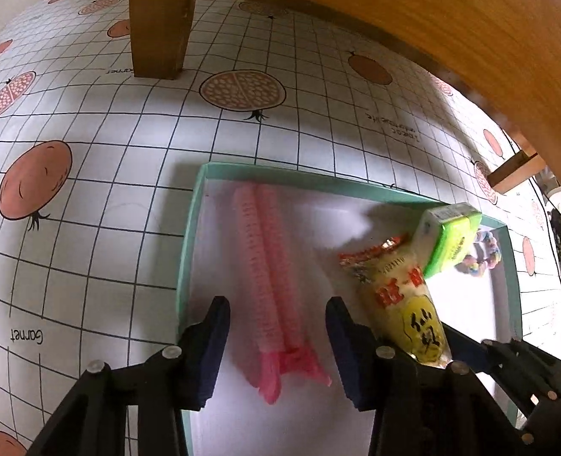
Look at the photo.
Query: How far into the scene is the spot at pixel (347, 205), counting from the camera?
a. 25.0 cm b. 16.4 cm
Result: b
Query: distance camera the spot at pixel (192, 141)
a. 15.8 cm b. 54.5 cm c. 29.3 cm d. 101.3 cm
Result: a
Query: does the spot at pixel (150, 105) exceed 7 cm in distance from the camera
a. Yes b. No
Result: a
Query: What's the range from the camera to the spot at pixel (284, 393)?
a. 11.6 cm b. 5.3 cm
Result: a
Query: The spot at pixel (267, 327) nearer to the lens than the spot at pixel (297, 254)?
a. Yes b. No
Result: a
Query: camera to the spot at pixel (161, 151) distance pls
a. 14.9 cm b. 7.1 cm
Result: a
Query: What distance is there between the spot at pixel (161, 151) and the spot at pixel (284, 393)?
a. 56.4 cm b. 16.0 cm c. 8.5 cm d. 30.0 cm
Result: b
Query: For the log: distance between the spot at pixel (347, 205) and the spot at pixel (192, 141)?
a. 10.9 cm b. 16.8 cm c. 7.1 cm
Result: a
